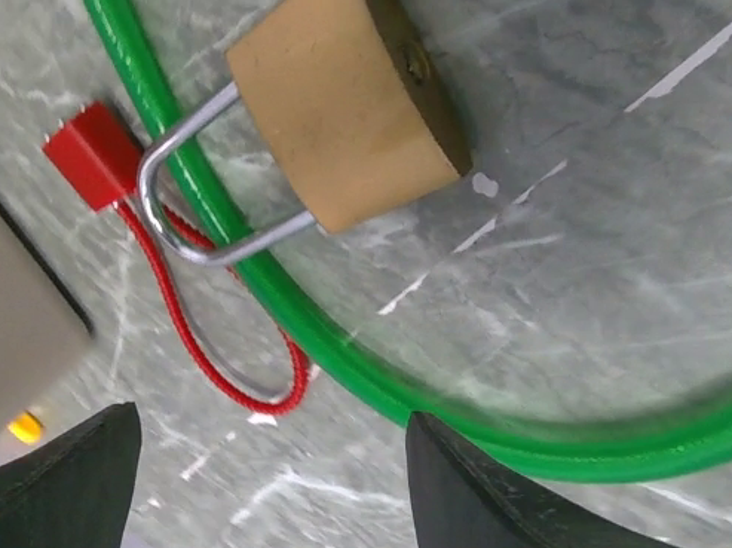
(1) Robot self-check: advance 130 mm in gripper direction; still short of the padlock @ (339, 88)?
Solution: no
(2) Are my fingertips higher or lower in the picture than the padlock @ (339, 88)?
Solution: lower
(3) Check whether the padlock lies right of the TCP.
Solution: yes
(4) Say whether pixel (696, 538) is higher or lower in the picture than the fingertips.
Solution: lower
